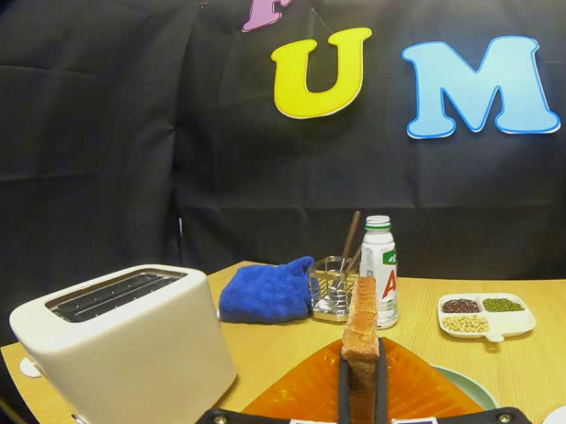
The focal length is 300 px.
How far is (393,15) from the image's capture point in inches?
25.14

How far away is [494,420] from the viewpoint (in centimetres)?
4.6

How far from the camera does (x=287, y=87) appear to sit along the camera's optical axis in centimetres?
84.4

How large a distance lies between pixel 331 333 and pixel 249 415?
16.95 inches

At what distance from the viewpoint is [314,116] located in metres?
0.797

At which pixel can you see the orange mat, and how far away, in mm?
[412,390], 80 mm

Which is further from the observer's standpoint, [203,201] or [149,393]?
[203,201]

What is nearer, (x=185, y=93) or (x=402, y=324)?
(x=402, y=324)

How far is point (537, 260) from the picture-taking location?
49.5 cm

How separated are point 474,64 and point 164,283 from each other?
2.540 ft

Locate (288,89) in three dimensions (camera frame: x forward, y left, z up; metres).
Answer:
(0.841, 0.003, 0.420)

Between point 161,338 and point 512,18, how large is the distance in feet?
3.205

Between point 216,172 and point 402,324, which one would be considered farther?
point 216,172

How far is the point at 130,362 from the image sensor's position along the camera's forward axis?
0.623 ft

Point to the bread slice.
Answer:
[361,321]

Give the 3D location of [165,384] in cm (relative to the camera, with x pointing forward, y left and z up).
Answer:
(21.6, 12.1, -17.2)

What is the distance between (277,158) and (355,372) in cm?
81.8

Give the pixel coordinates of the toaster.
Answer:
(127, 353)

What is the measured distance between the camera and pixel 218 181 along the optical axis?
1.029 m

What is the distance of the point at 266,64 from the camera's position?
2.931ft
